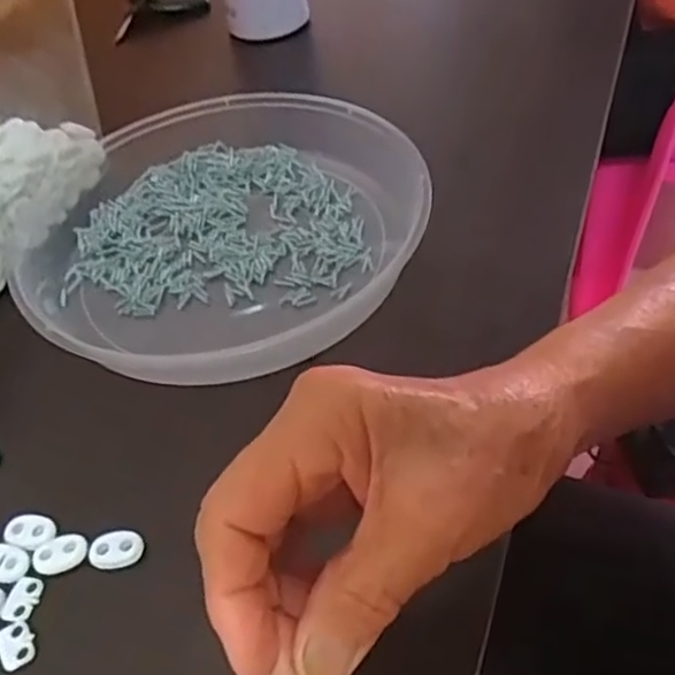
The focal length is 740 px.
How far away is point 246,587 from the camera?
0.199 m

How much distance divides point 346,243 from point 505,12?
42.8 centimetres

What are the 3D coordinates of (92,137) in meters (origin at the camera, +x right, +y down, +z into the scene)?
(-0.169, -0.138, 0.517)

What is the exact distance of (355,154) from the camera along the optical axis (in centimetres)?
48.8

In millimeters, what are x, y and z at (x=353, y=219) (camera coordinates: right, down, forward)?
(10, -72, 452)

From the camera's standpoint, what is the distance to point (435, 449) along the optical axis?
201mm

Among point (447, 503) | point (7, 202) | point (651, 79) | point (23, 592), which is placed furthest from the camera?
point (651, 79)

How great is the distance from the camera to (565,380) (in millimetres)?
227

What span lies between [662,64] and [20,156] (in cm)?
73.8

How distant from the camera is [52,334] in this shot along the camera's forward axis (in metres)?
0.373

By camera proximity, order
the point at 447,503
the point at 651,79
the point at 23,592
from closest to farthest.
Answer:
the point at 447,503
the point at 23,592
the point at 651,79

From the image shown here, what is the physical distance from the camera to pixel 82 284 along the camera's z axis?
0.447 m

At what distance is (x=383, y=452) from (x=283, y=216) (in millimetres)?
291

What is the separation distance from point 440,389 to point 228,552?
7.5cm

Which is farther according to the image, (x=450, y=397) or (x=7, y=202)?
(x=7, y=202)

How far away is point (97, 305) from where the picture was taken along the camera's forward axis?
0.435 meters

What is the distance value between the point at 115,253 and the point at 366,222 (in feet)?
0.511

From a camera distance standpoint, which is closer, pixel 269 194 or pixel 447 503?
pixel 447 503

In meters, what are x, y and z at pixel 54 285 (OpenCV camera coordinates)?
(-0.168, -0.031, 0.445)

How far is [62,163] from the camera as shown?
490 mm

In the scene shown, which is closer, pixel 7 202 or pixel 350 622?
pixel 350 622

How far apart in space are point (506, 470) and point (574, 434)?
0.031m

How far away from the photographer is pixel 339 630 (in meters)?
0.203
